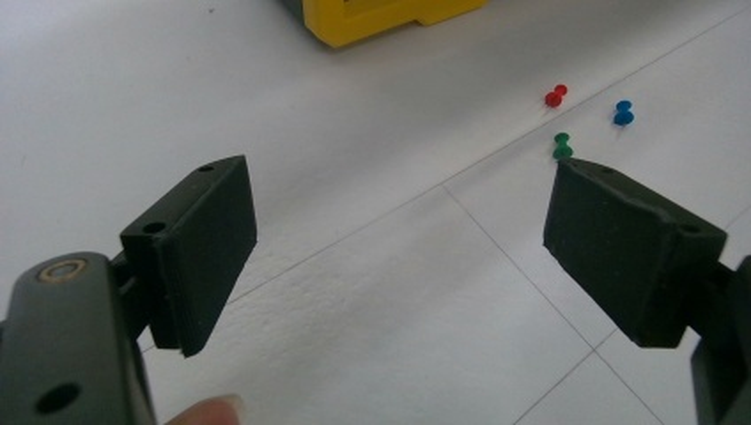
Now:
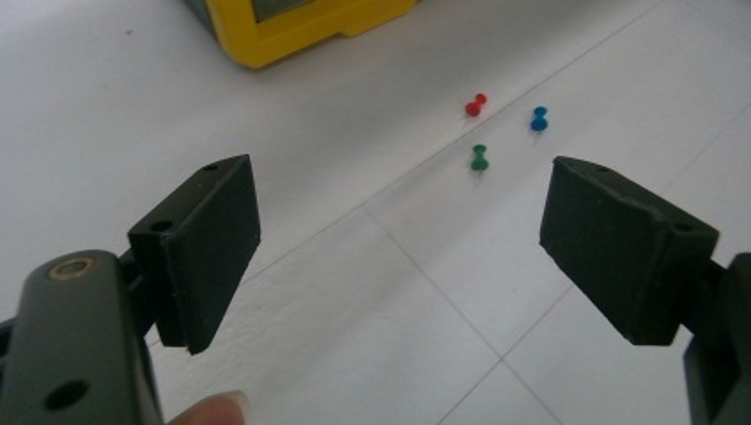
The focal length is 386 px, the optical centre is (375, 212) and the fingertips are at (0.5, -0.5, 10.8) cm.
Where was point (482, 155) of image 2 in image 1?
[566, 143]
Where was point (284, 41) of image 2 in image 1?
[366, 22]
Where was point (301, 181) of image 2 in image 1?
[377, 158]
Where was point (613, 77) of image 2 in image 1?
[701, 76]
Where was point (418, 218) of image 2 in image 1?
[500, 201]
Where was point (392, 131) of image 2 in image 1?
[470, 116]
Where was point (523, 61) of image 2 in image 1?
[603, 57]
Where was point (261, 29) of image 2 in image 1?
[347, 7]
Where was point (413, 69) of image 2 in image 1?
[490, 60]
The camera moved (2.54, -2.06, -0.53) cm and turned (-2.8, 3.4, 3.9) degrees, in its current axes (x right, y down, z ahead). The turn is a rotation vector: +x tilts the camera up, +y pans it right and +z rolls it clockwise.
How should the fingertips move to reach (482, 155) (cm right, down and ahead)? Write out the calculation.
Match in image 1: (566, 143)
Lens distortion: small
With the camera's turn undone = (566, 143) rotated by (2.8, -3.4, -3.9) degrees = (535, 114)
Disparity in x = 535 − 482 = 53 px
Pixels from centre = 535 − 375 = 160 px
Depth = (focal length × move right − pixels from centre × move ahead) ÷ disparity = (386 × 2.54 − 160 × (-0.53)) ÷ 53 = (980.44 − (-84.8)) ÷ 53 = 1065.24 ÷ 53 = 20.1 cm
Right of the camera = (x − centre x) × depth ÷ focal length = (482 − 375) × 20.1 ÷ 386 = 5.6 cm
Down from the camera = (y − centre y) × depth ÷ focal length = (155 − 212) × 20.1 ÷ 386 = -3.0 cm
Offset = (right, down, depth) − fingertips = (5.6, -3.0, 20.1) − (0.5, -0.5, 10.8) = (5.1, -2.5, 9.3) cm
Between the fingers? no
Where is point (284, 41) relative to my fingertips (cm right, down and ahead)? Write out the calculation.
Match in image 1: (366, 22)
Lens distortion: small
With the camera's turn undone = (366, 22) rotated by (2.8, -3.4, -3.9) degrees = (329, -1)
Disparity in x = 329 − 284 = 45 px
Pixels from centre = 329 − 375 = -46 px
Depth = (focal length × move right − pixels from centre × move ahead) ÷ disparity = (386 × 2.54 − (-46) × (-0.53)) ÷ 45 = (980.44 − 24.38) ÷ 45 = 956.06 ÷ 45 = 21.2 cm
Right of the camera = (x − centre x) × depth ÷ focal length = (284 − 375) × 21.2 ÷ 386 = -5.0 cm
Down from the camera = (y − centre y) × depth ÷ focal length = (41 − 212) × 21.2 ÷ 386 = -9.4 cm
Offset = (right, down, depth) − fingertips = (-5.0, -9.4, 21.2) − (0.5, -0.5, 10.8) = (-5.5, -8.9, 10.4) cm
Between the fingers? no
